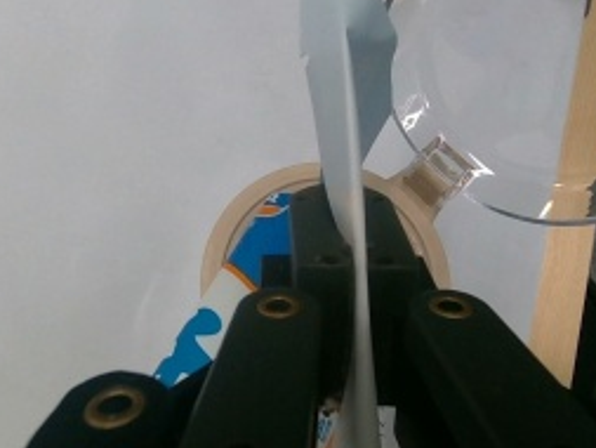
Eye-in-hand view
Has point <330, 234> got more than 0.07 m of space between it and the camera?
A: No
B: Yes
B
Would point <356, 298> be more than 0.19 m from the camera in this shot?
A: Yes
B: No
B
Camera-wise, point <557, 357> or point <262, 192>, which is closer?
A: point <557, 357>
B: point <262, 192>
B
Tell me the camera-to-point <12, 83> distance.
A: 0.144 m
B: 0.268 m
B
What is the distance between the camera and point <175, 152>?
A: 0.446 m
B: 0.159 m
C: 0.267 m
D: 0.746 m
C
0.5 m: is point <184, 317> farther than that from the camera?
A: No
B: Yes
A
